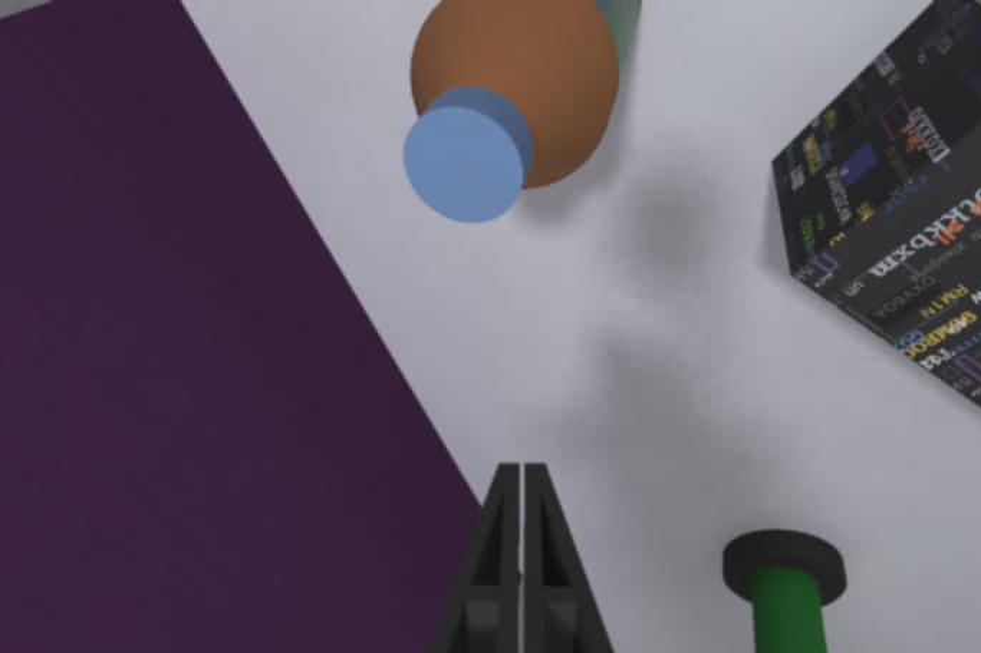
the bottle seen at <510, 98> offset from the jaw tips along pointing direction: 8.5 cm.
the bottle seen at <510, 98> horizontal offset from tool tip: 0.4 cm to the left.
gripper advance to level with the spot at pixel <661, 184>: 23.3 cm.
the spot at pixel <932, 96> relative to gripper: 13.4 cm to the right, 4.8 cm up, 14.0 cm forward.
the spot at pixel <853, 426> left/right from fingers: 20.7 cm to the right.
Own-frame vertical fingertip shift toward the bottle seen at <510, 98>: Up.
